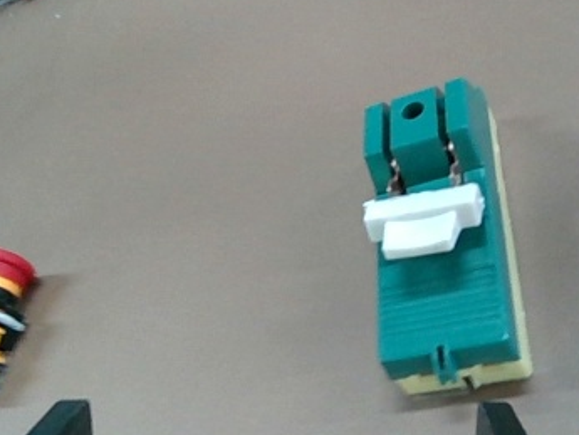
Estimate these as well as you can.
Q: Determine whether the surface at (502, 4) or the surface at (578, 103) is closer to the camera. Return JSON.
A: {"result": "surface at (578, 103)"}
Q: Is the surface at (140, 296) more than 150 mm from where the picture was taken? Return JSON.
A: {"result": true}
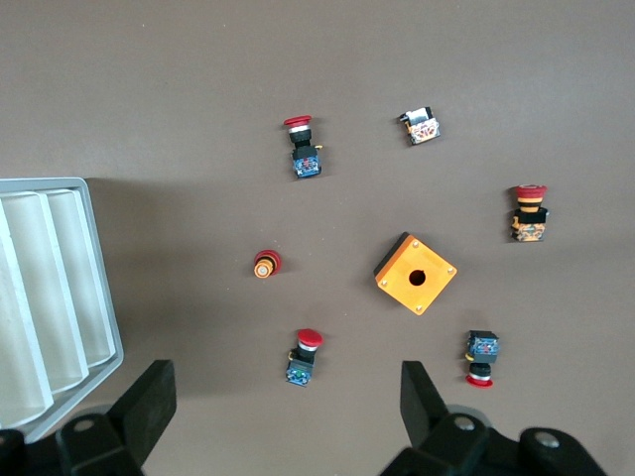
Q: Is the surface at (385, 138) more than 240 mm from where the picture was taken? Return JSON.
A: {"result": true}
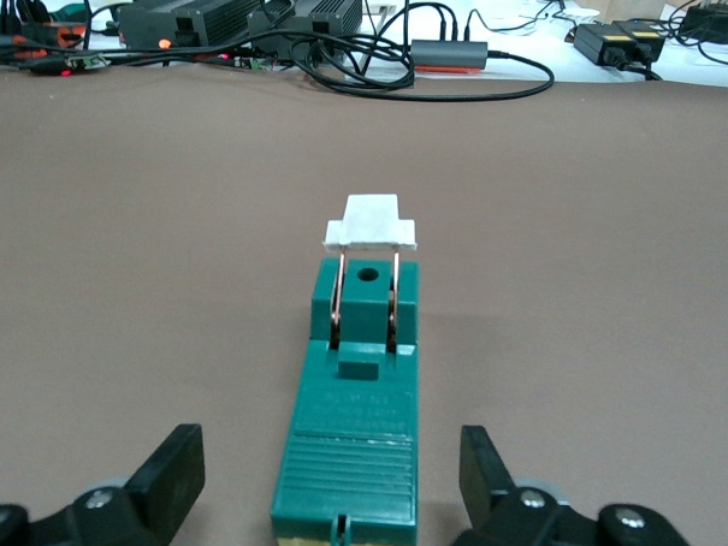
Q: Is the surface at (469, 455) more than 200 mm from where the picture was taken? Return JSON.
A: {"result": false}
